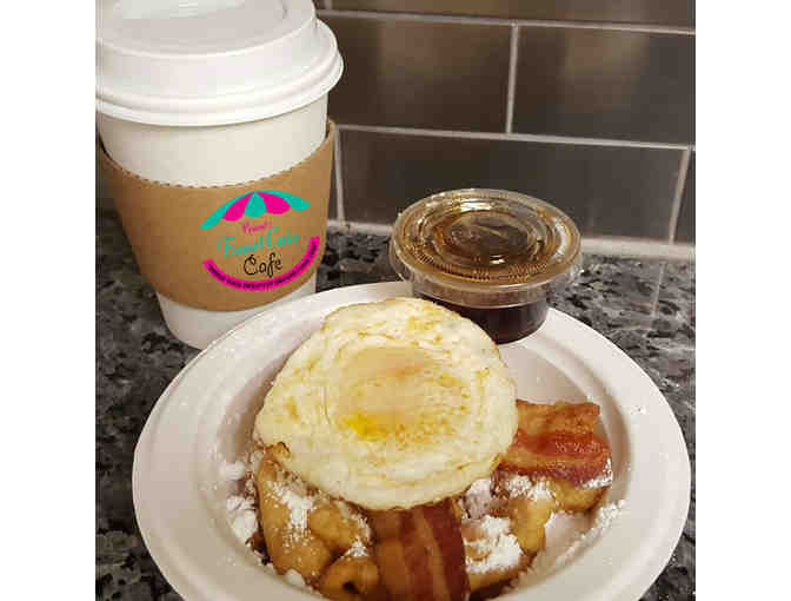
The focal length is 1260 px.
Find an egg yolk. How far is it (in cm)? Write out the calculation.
Pixel: (400, 396)
Edge pixels: (340, 390), (469, 403)
Apparent span = √((469 − 340)² + (403 − 390)²) = 130 px
Real span ≈ 4.1 cm
Distance from the camera = focal length × real span ÷ apparent span = 1260 × 4.1 ÷ 130 = 39.7 cm
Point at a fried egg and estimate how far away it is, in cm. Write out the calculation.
Pixel: (391, 404)
Edge pixels: (257, 421), (513, 390)
Apparent span = √((513 − 257)² + (421 − 390)²) = 258 px
Real span ≈ 8.2 cm
Distance from the camera = focal length × real span ÷ apparent span = 1260 × 8.2 ÷ 258 = 40.0 cm
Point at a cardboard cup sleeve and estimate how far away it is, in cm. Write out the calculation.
Pixel: (228, 232)
Edge pixels: (130, 239), (325, 225)
Apparent span = √((325 − 130)² + (239 − 225)²) = 196 px
Real span ≈ 7.3 cm
Distance from the camera = focal length × real span ÷ apparent span = 1260 × 7.3 ÷ 196 = 46.9 cm
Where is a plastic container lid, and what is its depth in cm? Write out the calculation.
Pixel: (484, 248)
Edge pixels: (390, 243), (580, 255)
Apparent span = √((580 − 390)² + (255 − 243)²) = 190 px
Real span ≈ 6.9 cm
Distance from the camera = focal length × real span ÷ apparent span = 1260 × 6.9 ÷ 190 = 45.8 cm
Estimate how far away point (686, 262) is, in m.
0.579
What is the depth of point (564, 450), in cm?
41.1
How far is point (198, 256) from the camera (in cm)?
47.2
